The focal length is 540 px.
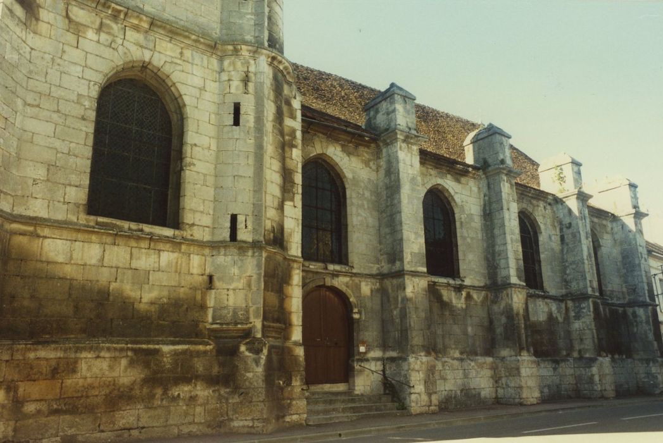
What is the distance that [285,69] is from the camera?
38.5 ft

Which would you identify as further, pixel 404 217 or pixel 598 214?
pixel 598 214

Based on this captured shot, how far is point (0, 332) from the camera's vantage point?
7.64 metres

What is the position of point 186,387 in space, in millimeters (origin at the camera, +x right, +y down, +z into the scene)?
(-2460, 2820, 9094)

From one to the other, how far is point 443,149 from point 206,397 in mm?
13764

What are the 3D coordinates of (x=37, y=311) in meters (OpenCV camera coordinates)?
(-4.42, 1.35, 8.05)

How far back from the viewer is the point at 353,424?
10.8 m

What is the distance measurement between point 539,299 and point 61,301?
613 inches

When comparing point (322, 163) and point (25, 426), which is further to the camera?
point (322, 163)

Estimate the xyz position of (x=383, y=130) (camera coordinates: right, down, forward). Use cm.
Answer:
(151, -266, 1556)

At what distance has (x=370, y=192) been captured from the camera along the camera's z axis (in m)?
15.3

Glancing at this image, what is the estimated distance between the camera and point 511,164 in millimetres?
17859

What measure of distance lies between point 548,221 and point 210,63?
14466 mm

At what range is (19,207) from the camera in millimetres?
8172

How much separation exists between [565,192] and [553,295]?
13.3 feet

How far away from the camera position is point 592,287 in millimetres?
19406

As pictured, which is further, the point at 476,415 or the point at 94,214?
the point at 476,415

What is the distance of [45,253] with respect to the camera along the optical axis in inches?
327

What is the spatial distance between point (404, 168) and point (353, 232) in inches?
92.6

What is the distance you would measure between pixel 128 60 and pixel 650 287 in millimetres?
21743

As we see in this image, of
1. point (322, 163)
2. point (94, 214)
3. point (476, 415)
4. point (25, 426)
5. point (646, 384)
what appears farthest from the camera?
point (646, 384)

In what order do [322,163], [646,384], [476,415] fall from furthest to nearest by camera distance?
1. [646,384]
2. [322,163]
3. [476,415]

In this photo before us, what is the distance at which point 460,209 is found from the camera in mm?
17250
